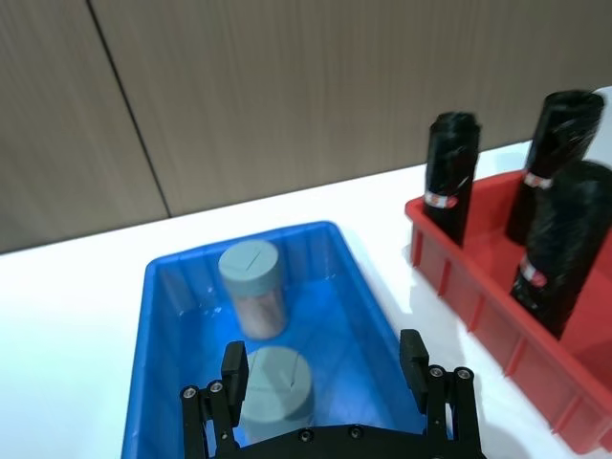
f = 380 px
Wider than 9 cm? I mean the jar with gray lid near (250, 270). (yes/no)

No.

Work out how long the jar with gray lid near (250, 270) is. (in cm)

Approx. 8.5 cm.

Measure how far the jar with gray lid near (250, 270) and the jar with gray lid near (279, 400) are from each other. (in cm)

Approx. 10.9 cm.

